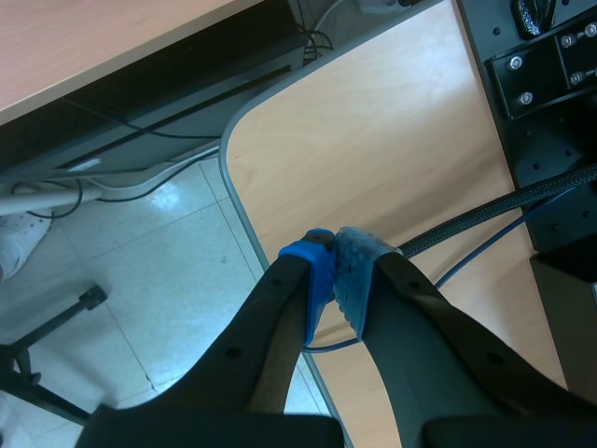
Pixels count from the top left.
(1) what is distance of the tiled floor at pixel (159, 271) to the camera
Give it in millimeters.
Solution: 1137mm from the camera.
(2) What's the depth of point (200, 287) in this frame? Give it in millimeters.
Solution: It's about 1147mm away.
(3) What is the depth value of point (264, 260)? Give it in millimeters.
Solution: I'd estimate 344mm.
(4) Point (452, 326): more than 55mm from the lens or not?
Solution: Yes.
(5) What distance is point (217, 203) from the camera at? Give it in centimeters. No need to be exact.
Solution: The depth is 110cm.
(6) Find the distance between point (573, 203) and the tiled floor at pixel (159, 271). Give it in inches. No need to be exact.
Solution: I get 42in.
